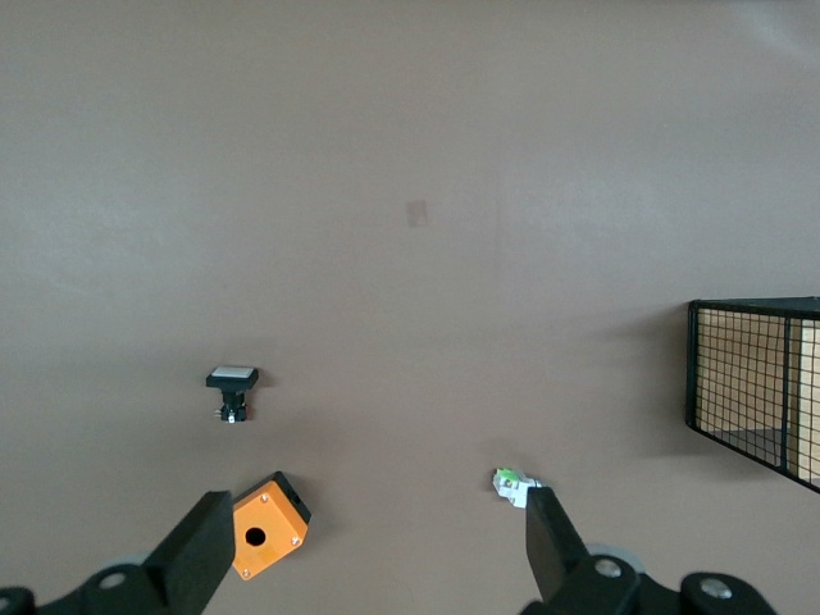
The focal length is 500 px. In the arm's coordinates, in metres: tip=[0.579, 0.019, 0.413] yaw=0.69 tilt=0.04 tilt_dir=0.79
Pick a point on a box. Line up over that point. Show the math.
Box: at (262, 525)
Going straight down, the gripper lands at: (393, 335)
Offset right in the picture: about -0.146 m
Offset up in the picture: about -0.194 m
Picture right, in the arm's axes = (cos(yaw), sin(yaw)) = (cos(0.69), sin(0.69)) = (0.771, 0.637)
Picture up, in the arm's axes = (-sin(yaw), cos(yaw)) = (-0.637, 0.771)
Move = offset right * picture right + offset up * picture up = -0.146 * (0.771, 0.637) + (-0.194) * (-0.637, 0.771) = (0.011, -0.243) m
Target = tip + move = (0.579, 0.019) + (0.011, -0.243) = (0.590, -0.224) m
Length of the move = sqrt(0.011^2 + (-0.243)^2) = 0.243 m
Lined up before the move (within 0.02 m)? 0.243 >= 0.02, so no
